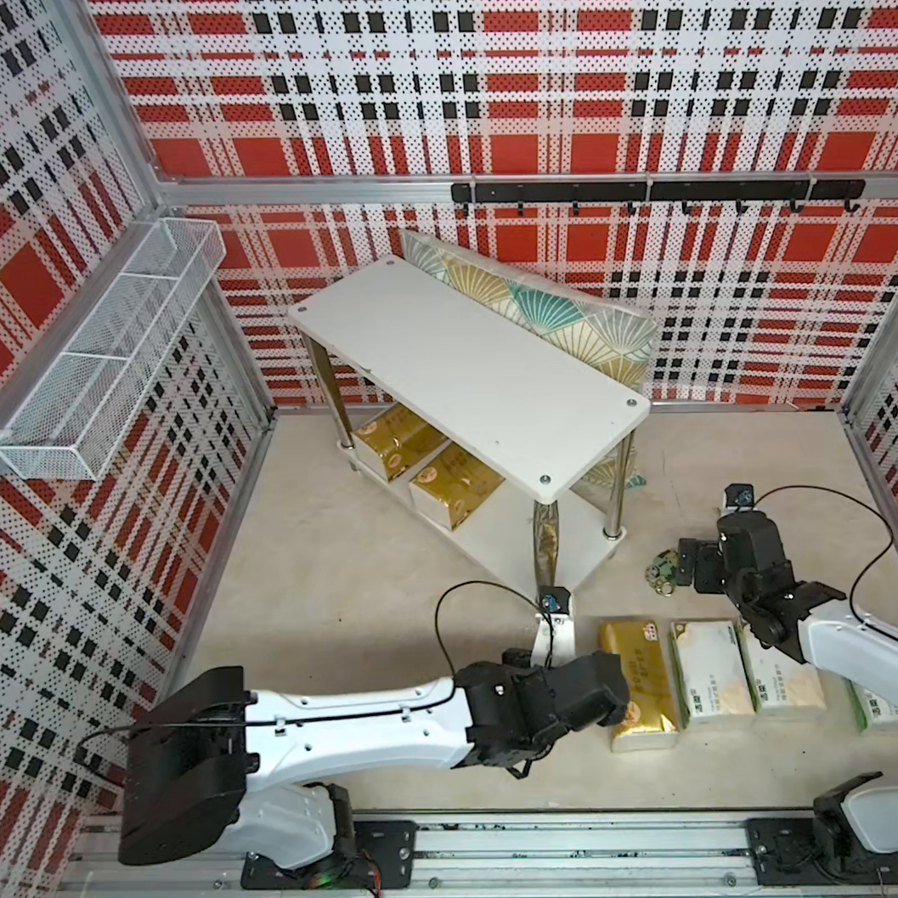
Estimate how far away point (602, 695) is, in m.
0.572
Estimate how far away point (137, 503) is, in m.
0.888
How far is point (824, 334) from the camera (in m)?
1.155
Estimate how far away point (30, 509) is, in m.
0.702
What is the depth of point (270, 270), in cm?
104.6
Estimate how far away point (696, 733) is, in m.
0.842
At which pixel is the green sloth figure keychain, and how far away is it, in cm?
(663, 574), 98.1 cm
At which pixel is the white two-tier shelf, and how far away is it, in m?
(503, 445), 0.717 m
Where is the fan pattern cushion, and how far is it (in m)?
(621, 347), 0.811 m
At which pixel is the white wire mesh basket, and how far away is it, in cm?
(67, 426), 69.8 cm
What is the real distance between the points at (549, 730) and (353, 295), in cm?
65.9
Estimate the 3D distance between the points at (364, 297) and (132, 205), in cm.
34.9
